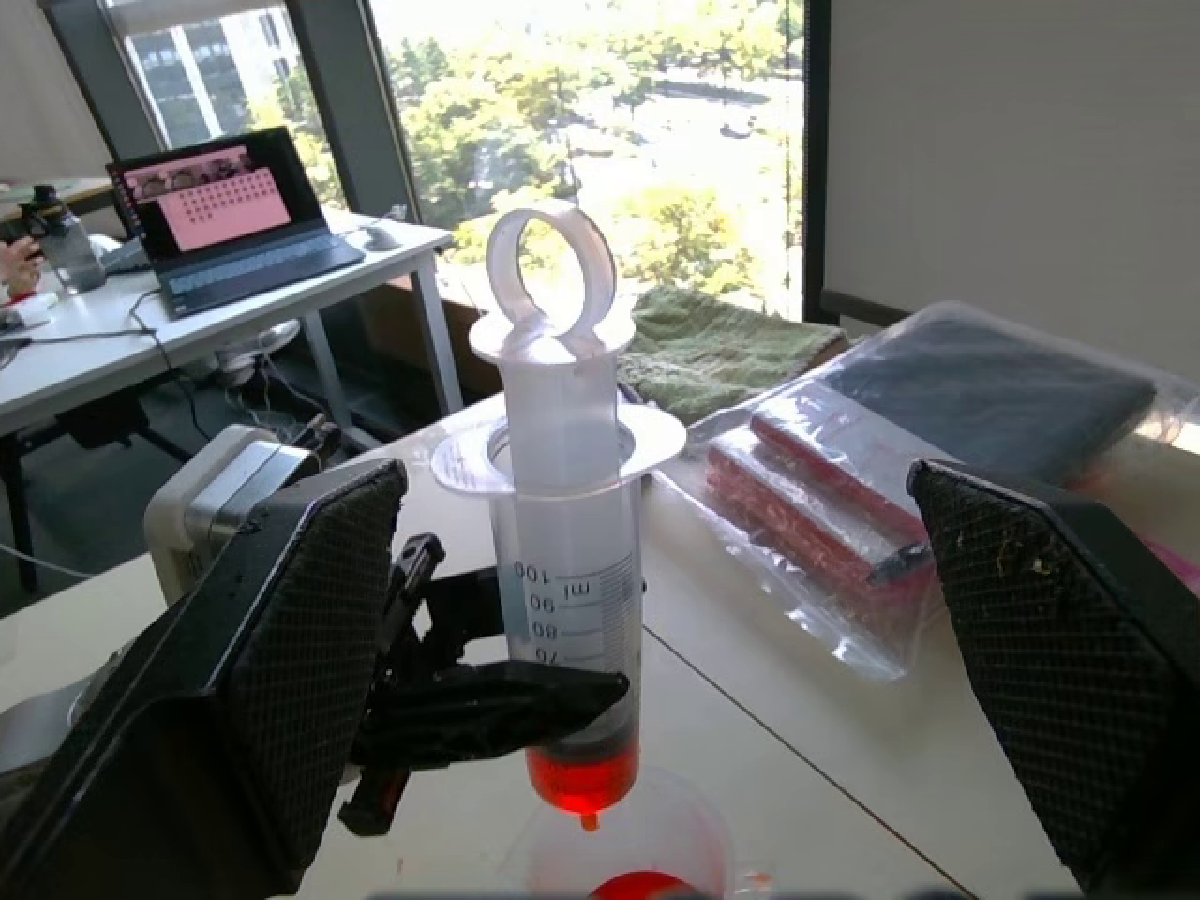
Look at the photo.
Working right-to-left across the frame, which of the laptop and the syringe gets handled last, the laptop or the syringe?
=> the laptop
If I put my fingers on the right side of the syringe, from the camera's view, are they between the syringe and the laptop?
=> no
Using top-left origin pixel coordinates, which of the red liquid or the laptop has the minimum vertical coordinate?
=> the laptop
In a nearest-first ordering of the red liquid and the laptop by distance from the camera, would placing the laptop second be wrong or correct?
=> correct
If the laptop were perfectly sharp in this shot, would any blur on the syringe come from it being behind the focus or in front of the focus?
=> in front of the focus
